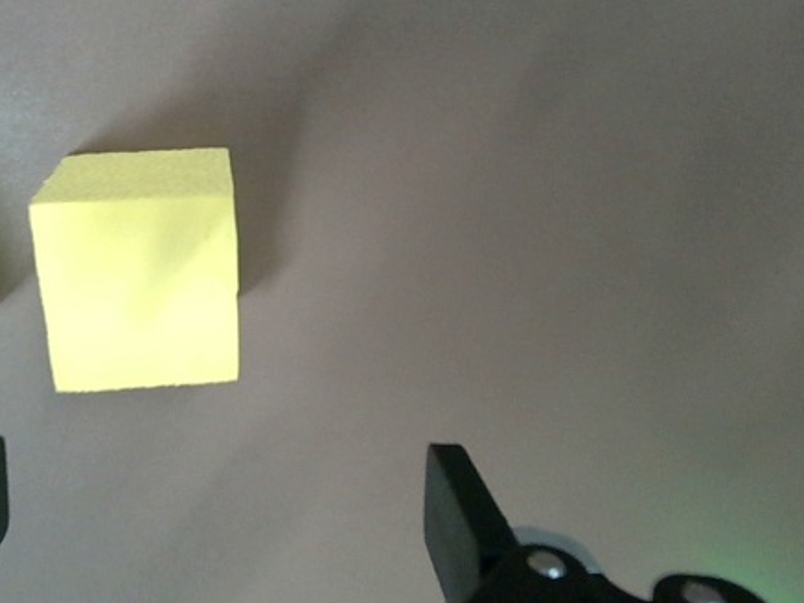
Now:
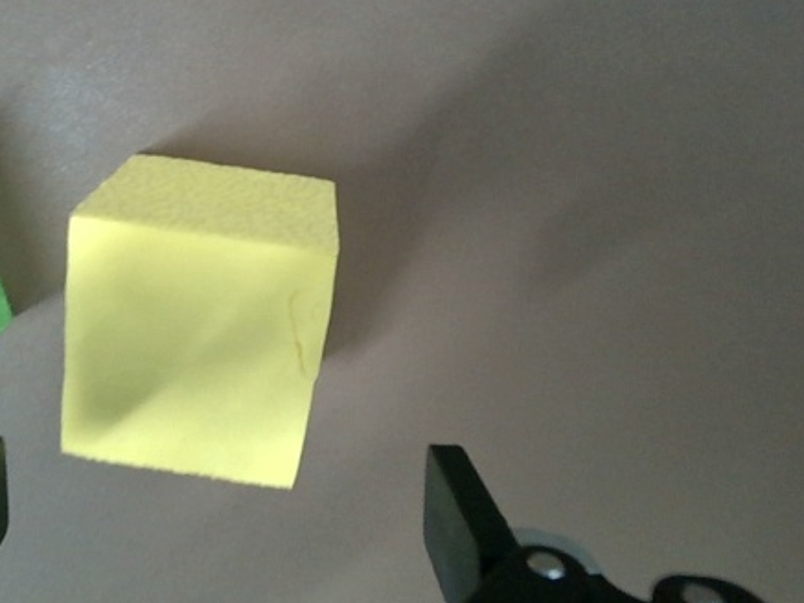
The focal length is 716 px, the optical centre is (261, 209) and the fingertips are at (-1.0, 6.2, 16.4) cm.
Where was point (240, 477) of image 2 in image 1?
[196, 380]
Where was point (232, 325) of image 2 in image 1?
[167, 266]
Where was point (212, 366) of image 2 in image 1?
[159, 302]
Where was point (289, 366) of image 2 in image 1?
[217, 288]
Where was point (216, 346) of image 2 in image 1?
[159, 285]
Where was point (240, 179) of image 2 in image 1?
[153, 158]
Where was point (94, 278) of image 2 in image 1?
[56, 250]
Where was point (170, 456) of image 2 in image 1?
[141, 377]
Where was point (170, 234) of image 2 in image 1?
[107, 204]
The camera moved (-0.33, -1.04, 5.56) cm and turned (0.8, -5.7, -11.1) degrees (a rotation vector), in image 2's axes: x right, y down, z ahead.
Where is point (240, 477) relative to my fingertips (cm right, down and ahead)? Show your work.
Match in image 1: (196, 380)
Lens distortion: small
Without the rotation = (196, 380) rotated by (-0.8, 5.7, 11.1) degrees = (234, 381)
Parallax in y = 381 - 477 = -96 px
Pixels from centre = 381 - 209 = 172 px
Depth = (focal length * move down - pixels from centre * move ahead) / parallax = (716 * (-1.04) - 172 * 5.56) / (-96) = (-744.64 - 956.32) / (-96) = -1700.96 / (-96) = 17.7 cm
Right of the camera = (x - centre x) * depth / focal length = (240 - 261) * 17.7 / 716 = -0.5 cm
Down from the camera = (y - centre y) * depth / focal length = (477 - 209) * 17.7 / 716 = 6.6 cm
Offset = (right, down, depth) - fingertips = (-0.5, 6.6, 17.7) - (-1.0, 6.2, 16.4) = (0.5, 0.4, 1.3) cm
Would the fingertips close on that exact spot? maybe
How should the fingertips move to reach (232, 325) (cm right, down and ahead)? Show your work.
Match in image 1: (167, 266)
Lens distortion: small
Without the rotation = (167, 266) rotated by (-0.8, 5.7, 11.1) degrees = (228, 263)
Parallax in y = 263 - 325 = -62 px
Pixels from centre = 263 - 209 = 54 px
Depth = (focal length * move down - pixels from centre * move ahead) / parallax = (716 * (-1.04) - 54 * 5.56) / (-62) = (-744.64 - 300.24) / (-62) = -1044.88 / (-62) = 16.9 cm
Right of the camera = (x - centre x) * depth / focal length = (232 - 261) * 16.9 / 716 = -0.7 cm
Down from the camera = (y - centre y) * depth / focal length = (325 - 209) * 16.9 / 716 = 2.7 cm
Offset = (right, down, depth) - fingertips = (-0.7, 2.7, 16.9) - (-1.0, 6.2, 16.4) = (0.3, -3.5, 0.5) cm
Would the fingertips close on that exact spot? no
